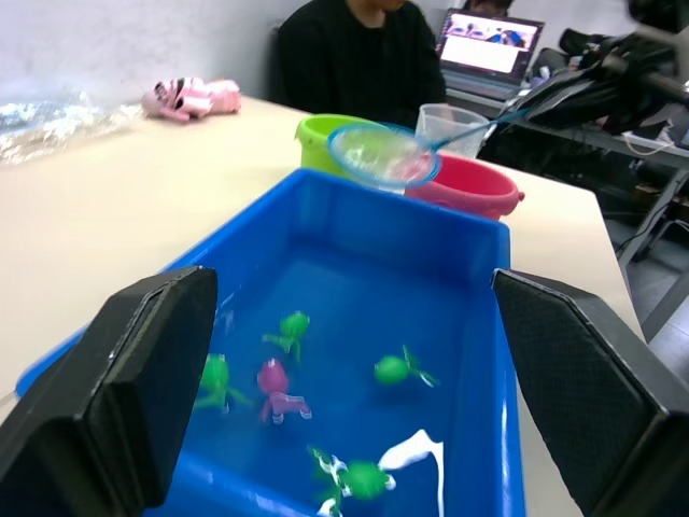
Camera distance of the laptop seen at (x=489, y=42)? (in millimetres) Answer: 1379 millimetres
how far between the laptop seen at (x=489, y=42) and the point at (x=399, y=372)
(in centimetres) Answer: 144.6 centimetres
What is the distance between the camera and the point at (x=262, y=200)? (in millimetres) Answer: 308 millimetres
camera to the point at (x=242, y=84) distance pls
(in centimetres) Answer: 94.7 centimetres
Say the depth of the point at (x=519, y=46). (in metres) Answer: 1.346 metres
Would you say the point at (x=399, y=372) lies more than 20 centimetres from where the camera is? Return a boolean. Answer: true
